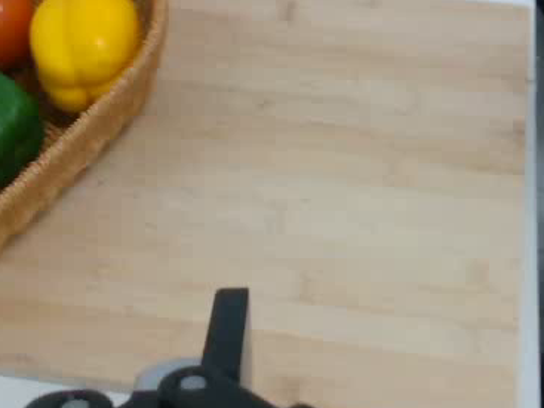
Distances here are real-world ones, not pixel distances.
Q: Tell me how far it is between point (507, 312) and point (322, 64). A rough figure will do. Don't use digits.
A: twenty-four centimetres
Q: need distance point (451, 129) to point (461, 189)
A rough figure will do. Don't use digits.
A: five centimetres
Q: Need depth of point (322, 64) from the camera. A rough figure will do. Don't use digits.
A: sixty-eight centimetres
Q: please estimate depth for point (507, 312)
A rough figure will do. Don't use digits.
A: fifty-six centimetres
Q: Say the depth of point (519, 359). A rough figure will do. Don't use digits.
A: fifty-four centimetres
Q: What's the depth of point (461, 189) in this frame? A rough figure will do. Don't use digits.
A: sixty-two centimetres
